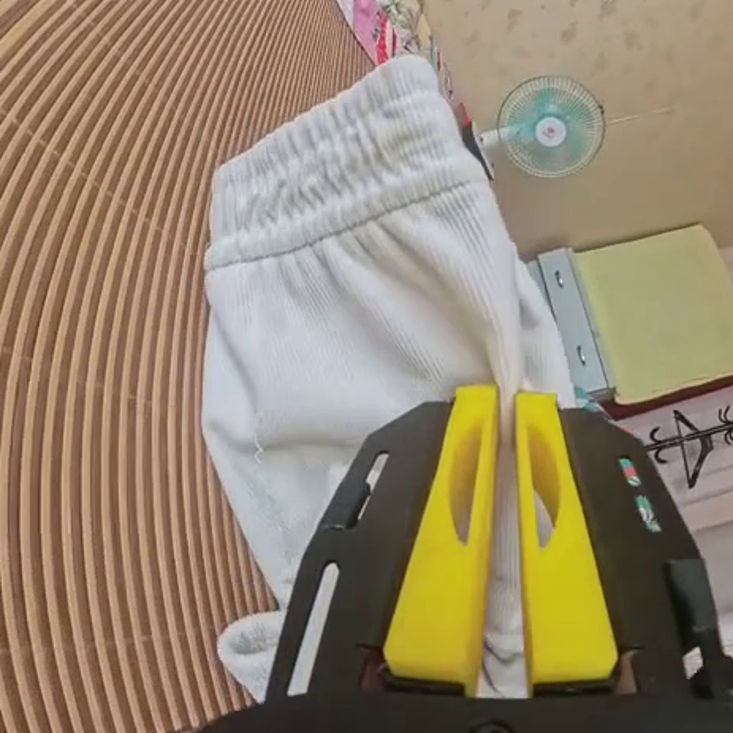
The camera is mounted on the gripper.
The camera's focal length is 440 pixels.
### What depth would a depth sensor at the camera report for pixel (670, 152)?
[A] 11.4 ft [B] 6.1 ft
B

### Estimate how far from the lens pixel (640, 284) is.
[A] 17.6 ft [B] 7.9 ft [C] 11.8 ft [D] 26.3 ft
B

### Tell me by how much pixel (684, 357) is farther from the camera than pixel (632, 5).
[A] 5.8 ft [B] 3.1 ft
B

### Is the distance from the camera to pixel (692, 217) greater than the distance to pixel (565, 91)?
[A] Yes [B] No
A

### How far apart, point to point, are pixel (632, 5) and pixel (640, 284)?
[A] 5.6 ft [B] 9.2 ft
A

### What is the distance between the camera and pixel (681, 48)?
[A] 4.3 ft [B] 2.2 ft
A

